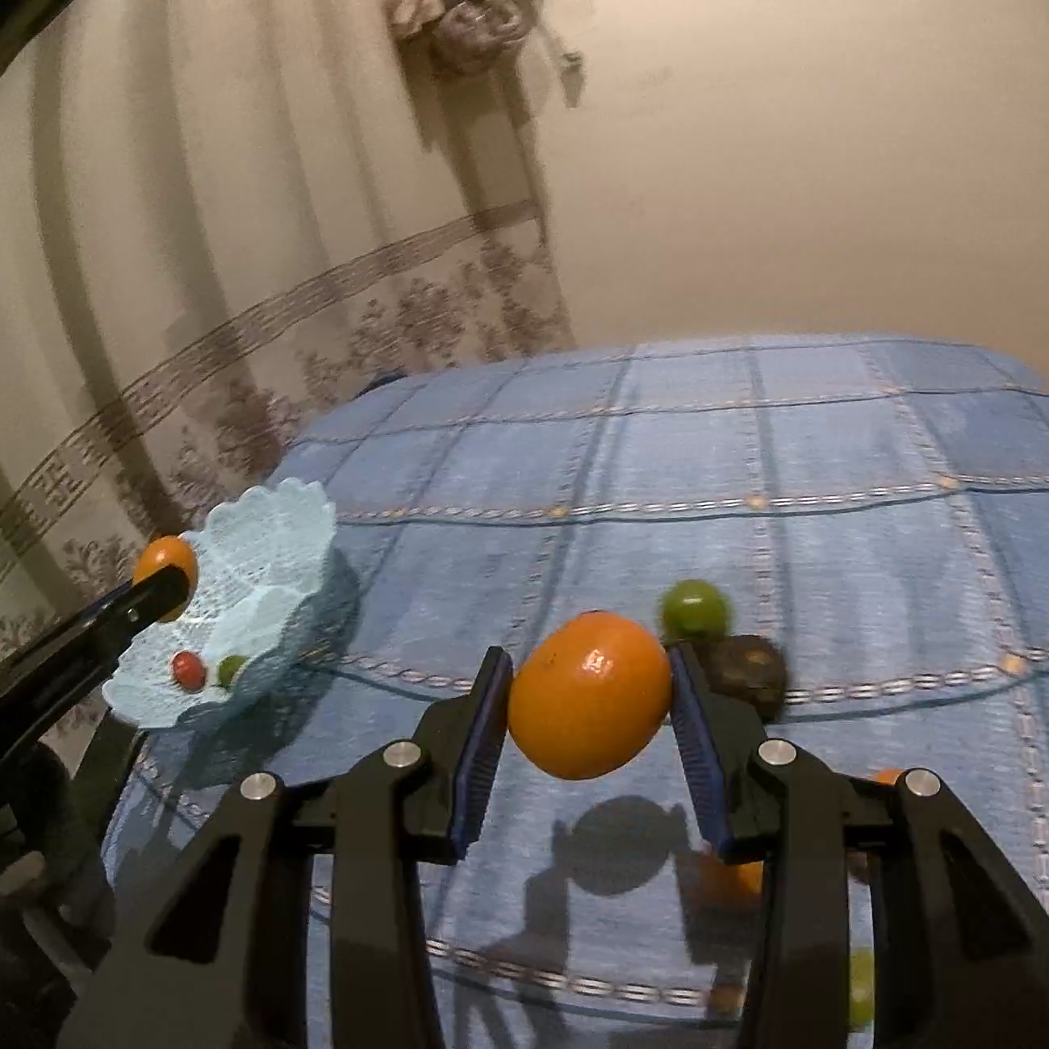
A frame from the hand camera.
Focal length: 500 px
How far should the jaws open to grab the green fruit near x=694, y=606 in cm? Just the number. -> 3.3
how far away is the green fruit near x=694, y=606 from the blue checked cloth near x=755, y=501
[cm] Just the number. -> 11.1
Farther one, the blue checked cloth or the dark fruit near x=746, y=670? -> blue checked cloth
